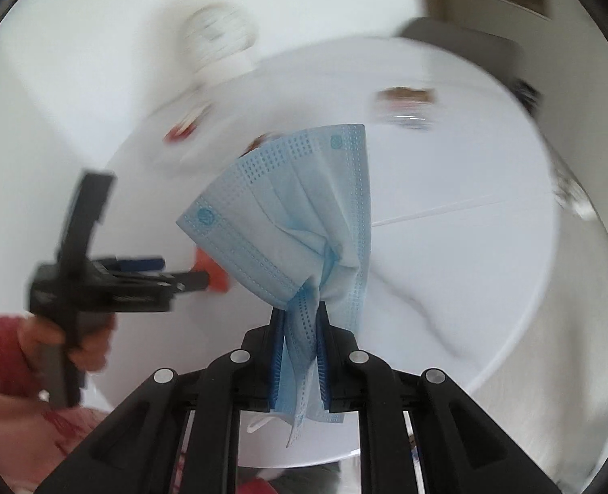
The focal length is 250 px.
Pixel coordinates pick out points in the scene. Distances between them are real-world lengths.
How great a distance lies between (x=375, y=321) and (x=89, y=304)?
0.237 m

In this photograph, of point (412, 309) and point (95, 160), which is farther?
point (95, 160)

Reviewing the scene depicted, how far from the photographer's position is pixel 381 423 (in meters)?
0.045

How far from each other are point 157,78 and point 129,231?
0.693 m

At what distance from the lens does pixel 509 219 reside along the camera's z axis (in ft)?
0.728

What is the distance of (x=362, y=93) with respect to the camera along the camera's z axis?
416mm

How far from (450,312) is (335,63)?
0.650 meters

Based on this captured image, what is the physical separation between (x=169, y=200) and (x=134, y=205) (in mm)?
128

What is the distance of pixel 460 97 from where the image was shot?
35.1cm

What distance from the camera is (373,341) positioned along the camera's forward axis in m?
0.211

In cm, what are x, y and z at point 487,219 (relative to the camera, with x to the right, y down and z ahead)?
(21.5, -3.2, 23.2)

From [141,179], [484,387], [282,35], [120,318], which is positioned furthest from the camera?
[282,35]

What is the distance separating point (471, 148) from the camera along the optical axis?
286 millimetres

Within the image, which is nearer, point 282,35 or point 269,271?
point 269,271

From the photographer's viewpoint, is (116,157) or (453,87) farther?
(116,157)

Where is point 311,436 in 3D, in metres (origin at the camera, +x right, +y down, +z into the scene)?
(0.008, 0.173, 0.179)

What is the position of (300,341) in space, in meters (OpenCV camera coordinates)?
(-0.001, 0.046, 0.114)

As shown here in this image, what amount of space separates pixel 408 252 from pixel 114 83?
1.129 m

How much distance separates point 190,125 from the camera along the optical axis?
0.525 meters

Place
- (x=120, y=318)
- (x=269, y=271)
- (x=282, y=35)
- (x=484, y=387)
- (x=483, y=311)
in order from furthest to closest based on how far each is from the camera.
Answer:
(x=282, y=35)
(x=120, y=318)
(x=483, y=311)
(x=484, y=387)
(x=269, y=271)

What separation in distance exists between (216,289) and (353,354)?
234 millimetres

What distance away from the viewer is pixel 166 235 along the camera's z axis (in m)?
0.360

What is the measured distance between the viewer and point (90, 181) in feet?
0.406
